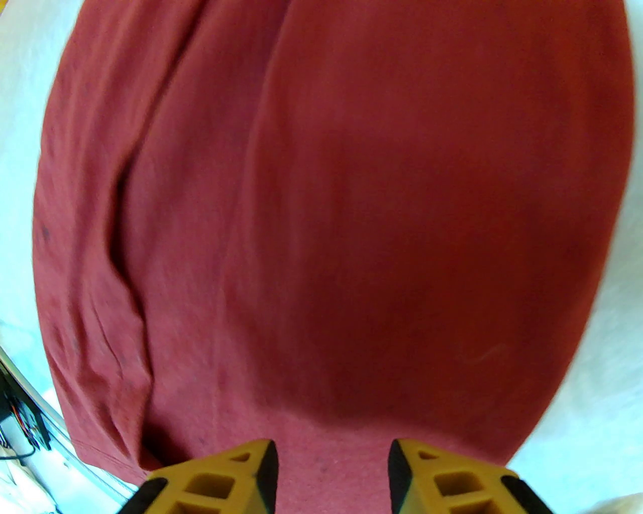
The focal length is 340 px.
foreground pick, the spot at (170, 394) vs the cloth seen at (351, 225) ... cloth seen at (351, 225)
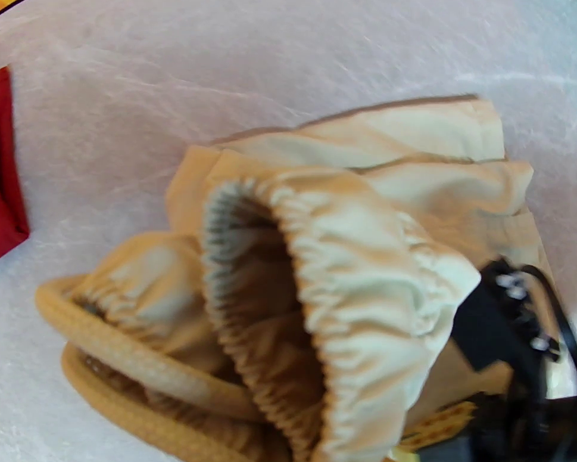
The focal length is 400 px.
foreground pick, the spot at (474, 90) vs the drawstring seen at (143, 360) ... drawstring seen at (143, 360)
